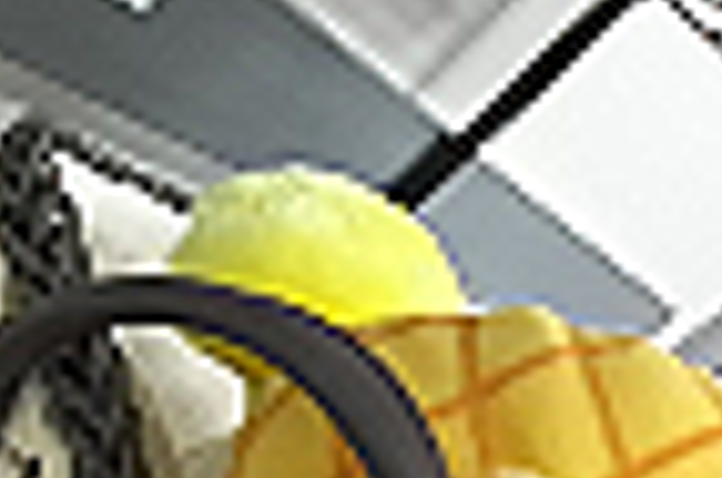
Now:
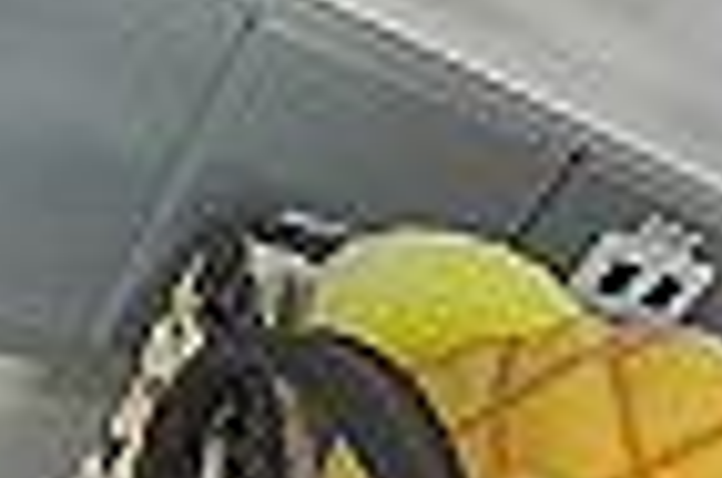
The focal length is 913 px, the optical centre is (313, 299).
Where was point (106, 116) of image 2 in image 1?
out of view
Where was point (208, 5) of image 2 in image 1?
out of view
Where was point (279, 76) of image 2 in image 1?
out of view
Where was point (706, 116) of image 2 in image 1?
out of view
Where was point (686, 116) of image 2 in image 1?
out of view
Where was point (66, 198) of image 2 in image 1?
out of view
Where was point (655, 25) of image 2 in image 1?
out of view
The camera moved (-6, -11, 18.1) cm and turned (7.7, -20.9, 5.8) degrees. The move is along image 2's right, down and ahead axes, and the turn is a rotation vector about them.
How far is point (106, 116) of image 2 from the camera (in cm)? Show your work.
In image 1: out of view, so can't triangulate
Depth by eye: about 24.7 cm
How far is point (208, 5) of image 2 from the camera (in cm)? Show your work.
In image 1: out of view, so can't triangulate
Depth by eye: about 23.7 cm
